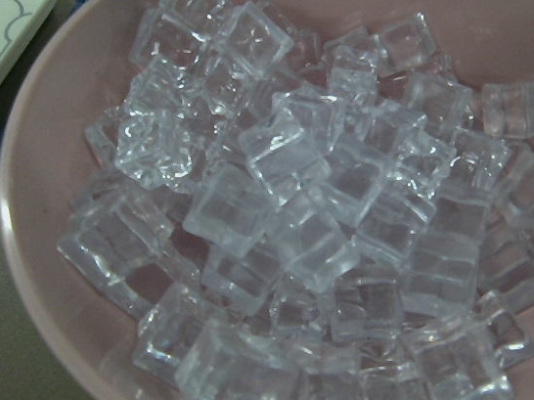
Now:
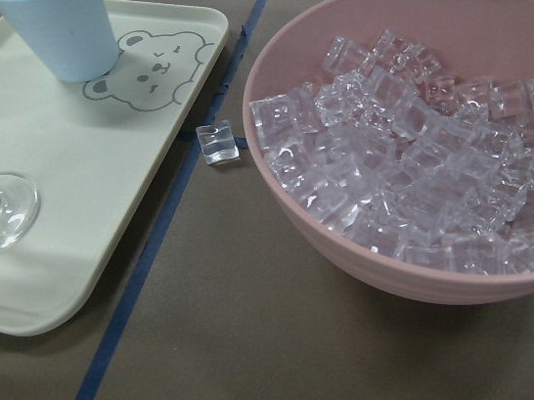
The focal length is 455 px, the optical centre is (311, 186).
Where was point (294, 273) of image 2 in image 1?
hidden
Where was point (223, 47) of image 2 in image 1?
[47, 16]
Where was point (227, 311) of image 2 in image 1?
out of view
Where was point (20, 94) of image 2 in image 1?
out of view
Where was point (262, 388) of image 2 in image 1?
out of view
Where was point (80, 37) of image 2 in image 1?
out of view
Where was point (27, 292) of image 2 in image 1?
out of view
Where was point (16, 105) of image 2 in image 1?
out of view
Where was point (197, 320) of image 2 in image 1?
out of view
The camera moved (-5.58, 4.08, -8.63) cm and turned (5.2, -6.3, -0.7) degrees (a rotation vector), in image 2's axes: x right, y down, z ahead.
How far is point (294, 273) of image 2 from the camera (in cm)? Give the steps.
Same point in image 1: hidden, so can't triangulate
Depth ≈ 27.2 cm
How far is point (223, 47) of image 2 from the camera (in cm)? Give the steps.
Same point in image 1: (47, 16)
Lens distortion: small
Corrected for the turn = (47, 16) rotated by (-5.2, 6.3, 0.7) degrees = (118, 67)
Disparity in x = 118 - 223 = -105 px
Pixels from centre = 118 - 311 = -193 px
Depth = (focal length · move right - pixels from centre · move ahead) / disparity = (455 · (-5.58) - (-193) · (-8.63)) / (-105) = (-2538.9 - 1665.59) / (-105) = -4204.49 / (-105) = 40.0 cm
